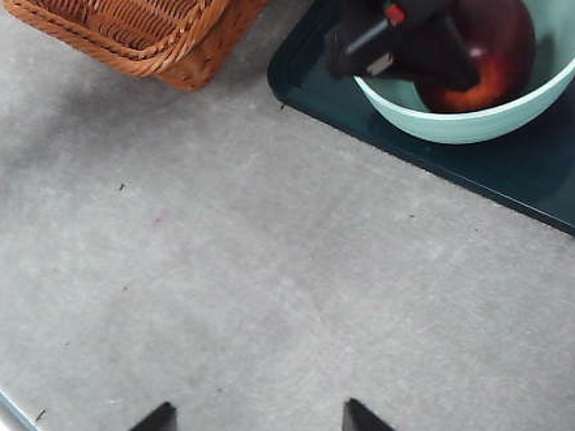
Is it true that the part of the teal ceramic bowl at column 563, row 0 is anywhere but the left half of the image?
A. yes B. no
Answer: A
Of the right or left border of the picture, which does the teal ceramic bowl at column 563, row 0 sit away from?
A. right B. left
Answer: B
